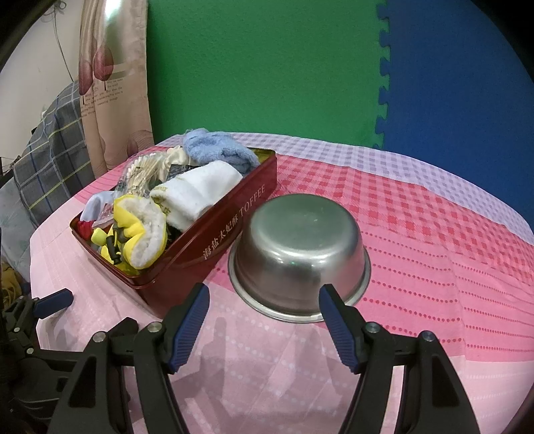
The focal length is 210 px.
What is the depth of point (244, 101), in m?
0.483
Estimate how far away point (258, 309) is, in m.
0.143
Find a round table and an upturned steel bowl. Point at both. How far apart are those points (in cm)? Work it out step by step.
Round table: pixel (433, 233), depth ≈ 19.4 cm
Upturned steel bowl: pixel (300, 247), depth ≈ 13.6 cm
Gap in the image plane ≈ 18.7 cm
Depth gap = 19.4 − 13.6 = 5.8 cm
Distance = √(gap in the image plane² + depth gap²) = √(18.7² + 5.8²) = 19.6 cm
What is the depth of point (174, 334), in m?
0.069
